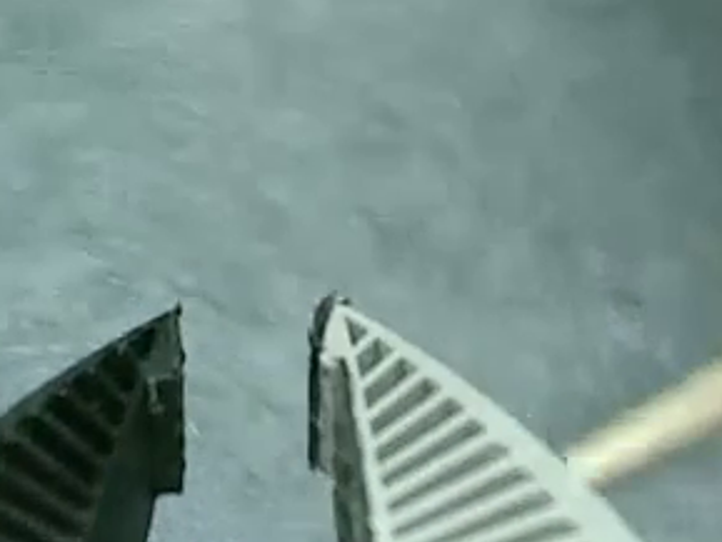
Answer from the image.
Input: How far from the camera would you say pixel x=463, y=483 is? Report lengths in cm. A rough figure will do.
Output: Approximately 10 cm.
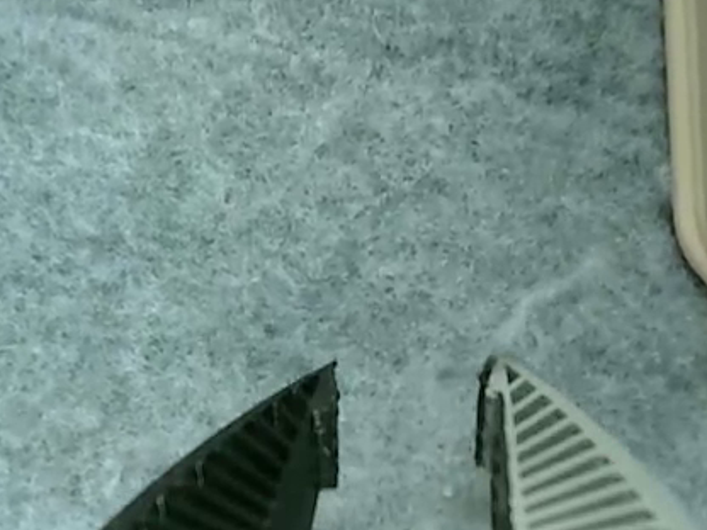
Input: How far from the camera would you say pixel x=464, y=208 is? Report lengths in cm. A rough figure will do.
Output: Approximately 14 cm.
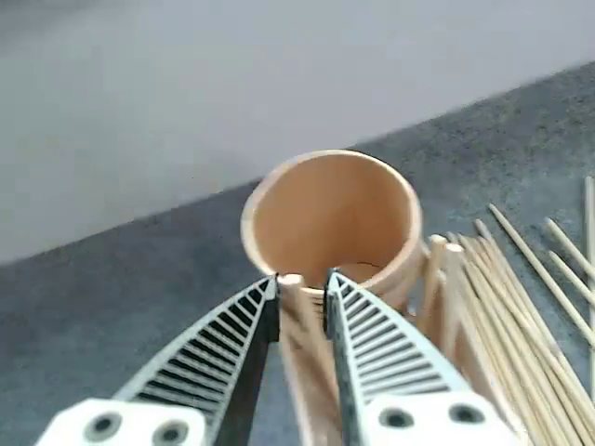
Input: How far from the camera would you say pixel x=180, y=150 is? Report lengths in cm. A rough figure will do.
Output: Approximately 44 cm.
